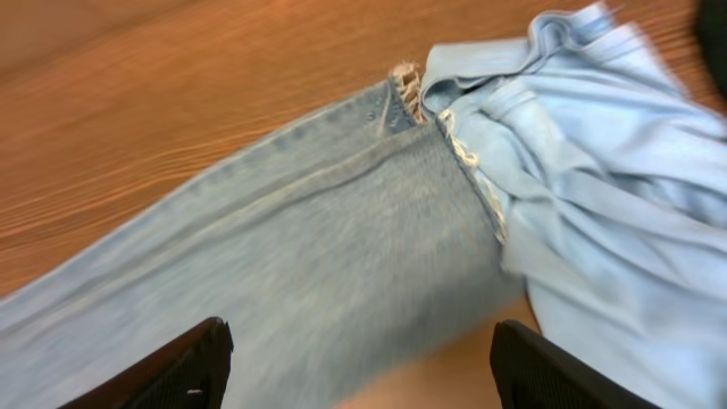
What's the camera depth reading for the surface at (454,210)?
a: 360 millimeters
b: 236 millimeters
b
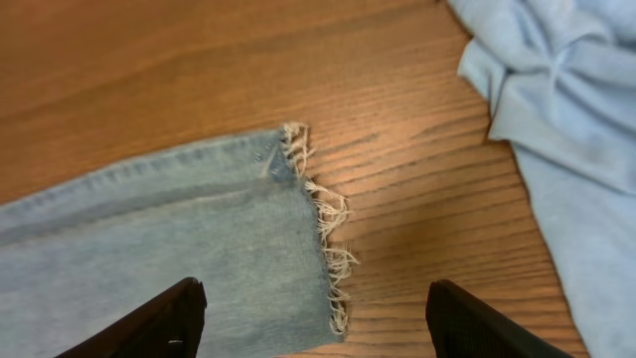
What's the camera depth reading for the surface at (419,38)?
a: 349 millimeters
b: 229 millimeters
b
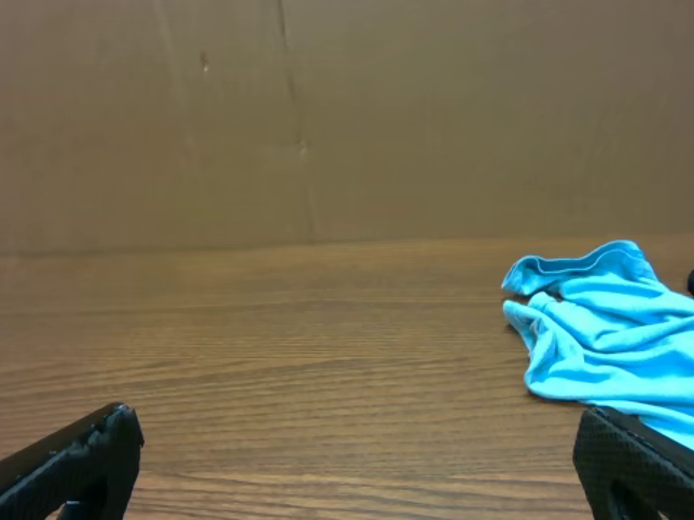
What's the camera depth reading for the surface at (233,103)?
a: 2671 millimeters
b: 576 millimeters
c: 1240 millimeters
d: 5750 millimeters
b
